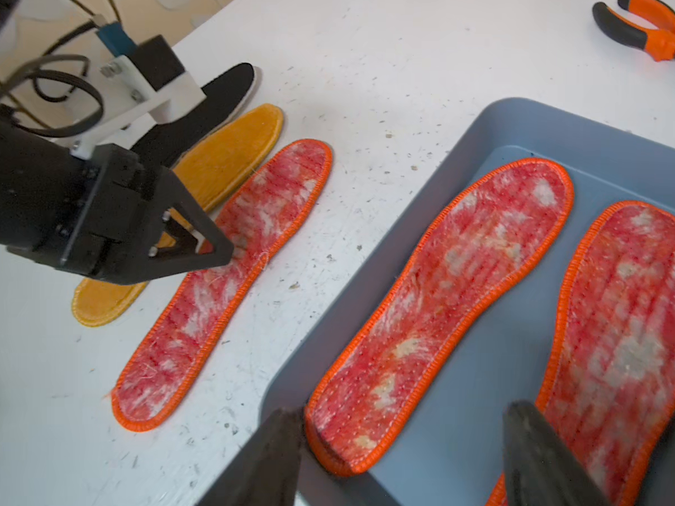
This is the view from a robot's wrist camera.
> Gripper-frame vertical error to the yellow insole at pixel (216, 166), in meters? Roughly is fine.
0.03 down
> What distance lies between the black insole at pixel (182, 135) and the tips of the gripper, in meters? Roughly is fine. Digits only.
0.40
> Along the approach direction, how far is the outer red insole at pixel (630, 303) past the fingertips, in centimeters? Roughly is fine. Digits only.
11
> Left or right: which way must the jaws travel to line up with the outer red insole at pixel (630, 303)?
right
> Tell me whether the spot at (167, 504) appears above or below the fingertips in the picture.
below
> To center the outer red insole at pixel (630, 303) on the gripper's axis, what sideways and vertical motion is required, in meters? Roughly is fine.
0.13 right, 0.05 down
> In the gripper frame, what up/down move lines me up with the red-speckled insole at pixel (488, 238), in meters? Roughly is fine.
0.04 down
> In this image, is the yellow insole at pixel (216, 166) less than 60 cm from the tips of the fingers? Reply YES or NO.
YES
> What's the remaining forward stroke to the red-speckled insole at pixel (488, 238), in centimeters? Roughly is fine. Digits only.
16
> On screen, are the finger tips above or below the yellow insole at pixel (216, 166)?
below
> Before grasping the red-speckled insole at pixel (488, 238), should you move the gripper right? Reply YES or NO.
YES
